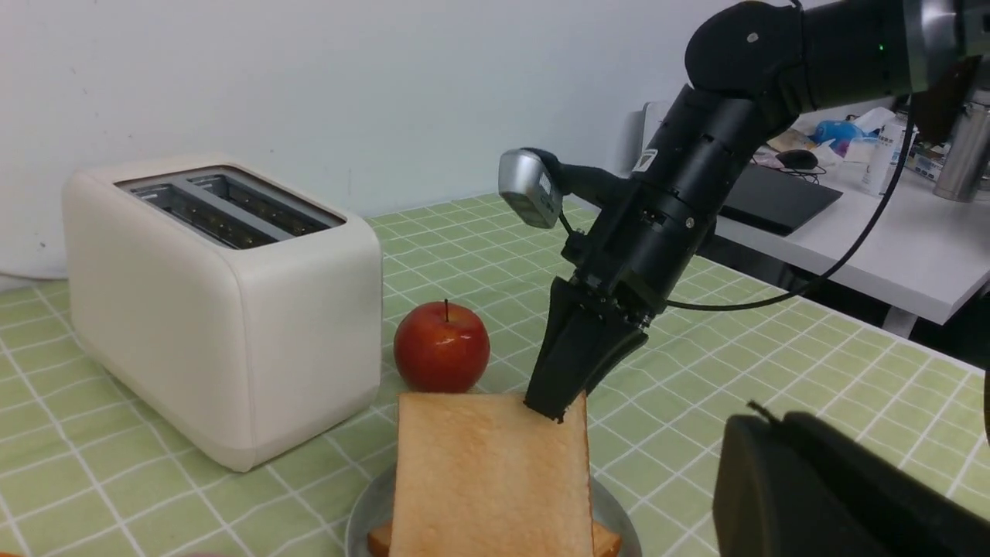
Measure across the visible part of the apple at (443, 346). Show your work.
Physical size ≈ 8.0 cm
Edges: (393, 346), (489, 346)
Size in pixels = 489 - 393 = 96 px
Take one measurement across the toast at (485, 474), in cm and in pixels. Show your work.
Physical size ≈ 11.2 cm
Edges: (396, 474), (589, 474)
Size in pixels = 589 - 396 = 193 px
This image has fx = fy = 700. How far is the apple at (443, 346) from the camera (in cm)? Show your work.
Depth = focal length * physical size / size in pixels = 700 * 8.0 / 96 = 58.3 cm
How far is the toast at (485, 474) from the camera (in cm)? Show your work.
Depth = focal length * physical size / size in pixels = 700 * 11.2 / 193 = 40.6 cm
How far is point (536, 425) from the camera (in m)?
0.42
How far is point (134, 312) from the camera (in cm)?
47.2
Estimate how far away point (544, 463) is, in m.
0.41
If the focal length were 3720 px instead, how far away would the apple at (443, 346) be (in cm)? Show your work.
Depth = focal length * physical size / size in pixels = 3720 * 8.0 / 96 = 310.0 cm
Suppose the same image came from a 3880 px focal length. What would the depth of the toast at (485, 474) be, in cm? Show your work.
Depth = focal length * physical size / size in pixels = 3880 * 11.2 / 193 = 225.2 cm
